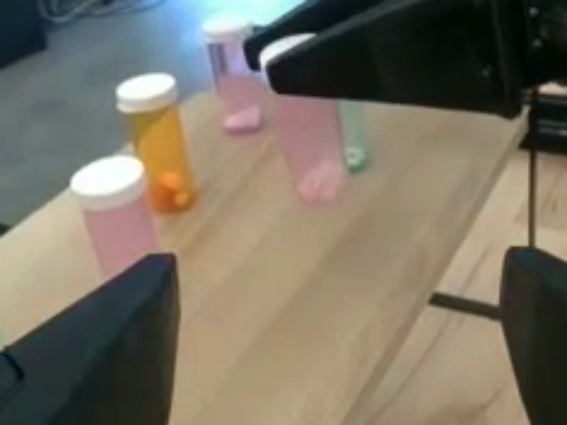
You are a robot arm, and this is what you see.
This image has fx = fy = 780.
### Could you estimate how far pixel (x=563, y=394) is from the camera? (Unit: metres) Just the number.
0.090

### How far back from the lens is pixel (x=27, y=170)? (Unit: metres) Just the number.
2.475

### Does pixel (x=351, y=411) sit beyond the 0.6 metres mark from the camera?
Nope.

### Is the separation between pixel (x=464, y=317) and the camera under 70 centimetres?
Yep.

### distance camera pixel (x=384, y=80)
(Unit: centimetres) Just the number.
25.2

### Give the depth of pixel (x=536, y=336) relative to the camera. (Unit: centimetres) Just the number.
9.6

